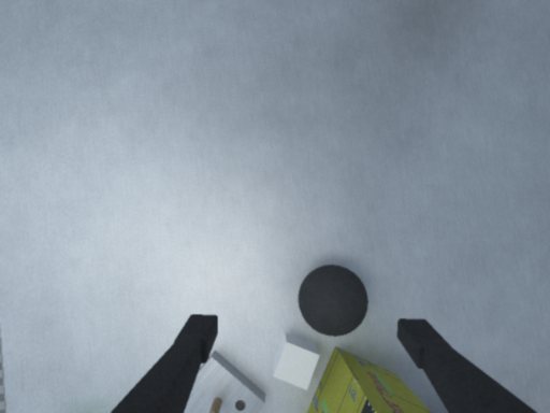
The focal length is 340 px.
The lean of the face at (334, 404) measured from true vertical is 0°.
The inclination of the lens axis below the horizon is 85°.
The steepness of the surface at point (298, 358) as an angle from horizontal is 0°.
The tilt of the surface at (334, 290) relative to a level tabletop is 24°.
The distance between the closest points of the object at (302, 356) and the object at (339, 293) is 20 mm.
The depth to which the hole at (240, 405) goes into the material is 16 mm.
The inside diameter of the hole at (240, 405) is 10 mm.
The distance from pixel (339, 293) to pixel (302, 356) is 77 mm.
